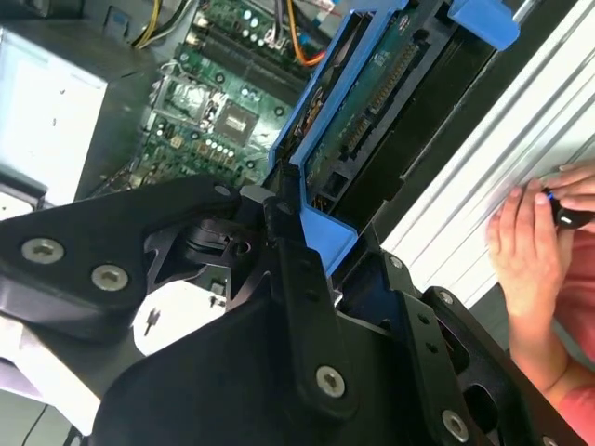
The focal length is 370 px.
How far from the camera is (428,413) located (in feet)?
0.22

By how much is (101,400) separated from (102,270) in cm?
2.2

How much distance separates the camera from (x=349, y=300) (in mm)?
126

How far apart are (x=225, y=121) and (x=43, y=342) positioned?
0.40 meters

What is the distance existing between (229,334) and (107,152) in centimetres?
34.6

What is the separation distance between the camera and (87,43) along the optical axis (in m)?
0.33

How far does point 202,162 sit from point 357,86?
0.35 metres

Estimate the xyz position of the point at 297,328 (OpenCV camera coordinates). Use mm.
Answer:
(0, 20, 69)

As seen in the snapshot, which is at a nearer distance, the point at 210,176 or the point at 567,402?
the point at 210,176

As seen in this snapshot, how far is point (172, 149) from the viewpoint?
450mm

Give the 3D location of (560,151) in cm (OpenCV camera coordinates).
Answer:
(33.5, -8.8, 46.2)

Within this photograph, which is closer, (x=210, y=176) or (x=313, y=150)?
(x=210, y=176)

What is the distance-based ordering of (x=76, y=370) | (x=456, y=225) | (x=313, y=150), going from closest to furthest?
(x=76, y=370), (x=313, y=150), (x=456, y=225)

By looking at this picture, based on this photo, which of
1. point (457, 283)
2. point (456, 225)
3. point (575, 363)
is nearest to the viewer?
point (456, 225)

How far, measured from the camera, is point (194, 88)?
1.344 ft

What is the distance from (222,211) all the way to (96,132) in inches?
10.06

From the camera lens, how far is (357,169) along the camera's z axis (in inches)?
4.91

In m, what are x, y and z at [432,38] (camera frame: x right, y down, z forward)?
(0.040, -0.053, 0.106)

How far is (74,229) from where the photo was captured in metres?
0.07

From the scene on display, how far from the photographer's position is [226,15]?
378mm

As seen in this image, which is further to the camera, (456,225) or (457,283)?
(457,283)

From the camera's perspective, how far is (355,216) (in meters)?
0.13

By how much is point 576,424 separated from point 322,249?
70.4 centimetres
